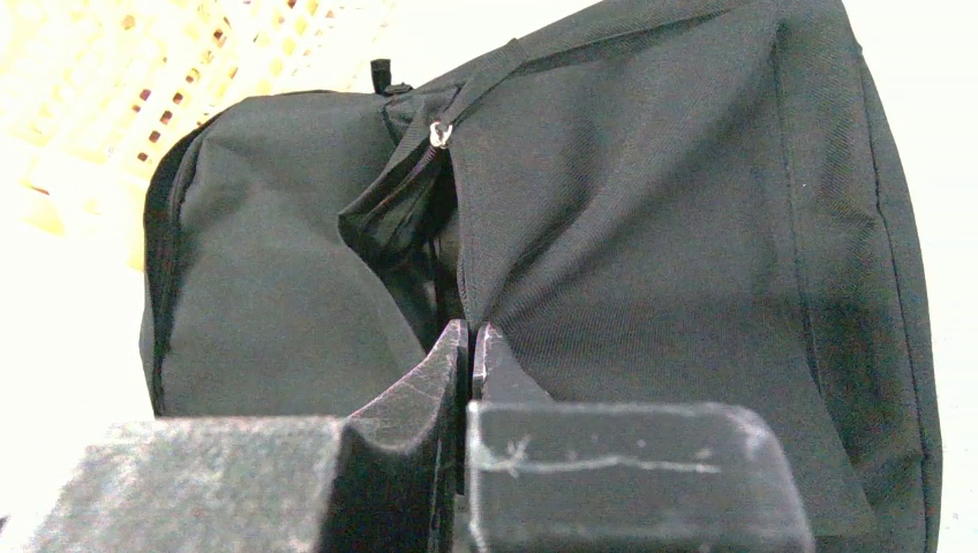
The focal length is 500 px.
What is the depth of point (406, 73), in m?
0.442
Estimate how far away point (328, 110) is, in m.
0.288
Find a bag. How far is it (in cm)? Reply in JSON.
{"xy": [646, 160], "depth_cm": 21.4}
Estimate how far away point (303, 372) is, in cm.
28.8
